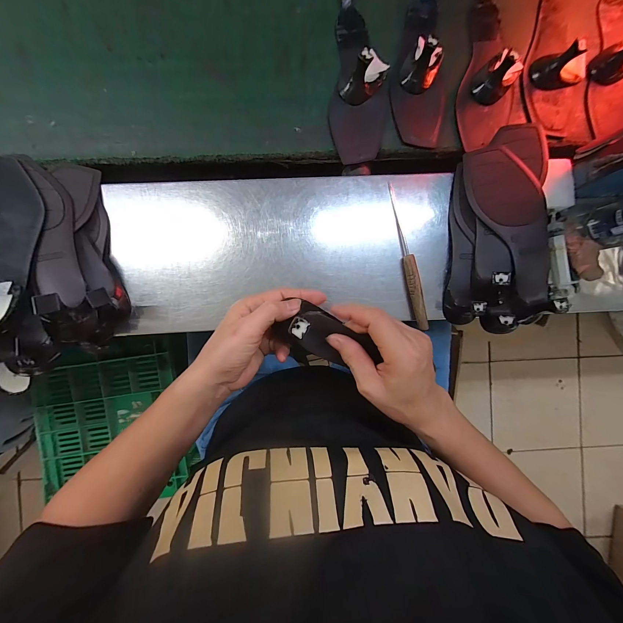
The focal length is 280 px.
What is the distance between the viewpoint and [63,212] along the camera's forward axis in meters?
0.330

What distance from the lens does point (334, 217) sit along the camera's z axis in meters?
0.368

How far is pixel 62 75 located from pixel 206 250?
31.1 centimetres

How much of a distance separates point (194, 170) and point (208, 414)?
317mm

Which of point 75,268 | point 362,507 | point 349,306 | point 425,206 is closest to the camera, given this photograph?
point 362,507

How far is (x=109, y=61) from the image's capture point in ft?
1.220

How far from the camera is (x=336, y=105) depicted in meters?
0.382

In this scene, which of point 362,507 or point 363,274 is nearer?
point 362,507

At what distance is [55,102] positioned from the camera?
1.226 feet

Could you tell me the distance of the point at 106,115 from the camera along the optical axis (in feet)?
1.229

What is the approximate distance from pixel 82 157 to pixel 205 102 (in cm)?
18.2

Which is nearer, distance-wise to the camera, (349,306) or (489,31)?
(349,306)

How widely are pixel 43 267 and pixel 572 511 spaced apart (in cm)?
202.8

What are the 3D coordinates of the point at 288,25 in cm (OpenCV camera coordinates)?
(-3.2, -39.6, 38.2)

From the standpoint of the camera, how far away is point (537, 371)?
1.238 metres

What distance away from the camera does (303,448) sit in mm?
226

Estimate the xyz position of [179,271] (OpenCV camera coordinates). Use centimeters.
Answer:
(-17.2, -5.2, 36.0)

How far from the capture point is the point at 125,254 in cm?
36.0

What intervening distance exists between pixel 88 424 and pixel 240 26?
771mm

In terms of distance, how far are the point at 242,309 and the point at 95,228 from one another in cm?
24.5

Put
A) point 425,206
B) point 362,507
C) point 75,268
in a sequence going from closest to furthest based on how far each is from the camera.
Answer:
point 362,507 < point 75,268 < point 425,206

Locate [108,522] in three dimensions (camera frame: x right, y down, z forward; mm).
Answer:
(-176, 183, 239)
